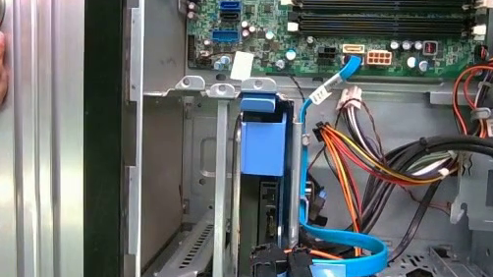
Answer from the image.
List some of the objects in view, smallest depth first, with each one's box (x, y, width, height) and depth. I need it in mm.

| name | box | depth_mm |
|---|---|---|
| blue plastic drive bracket | [240, 92, 36, 21] | 189 |
| blue plastic drive bracket | [241, 113, 45, 64] | 196 |
| black memory slot | [290, 14, 178, 25] | 315 |

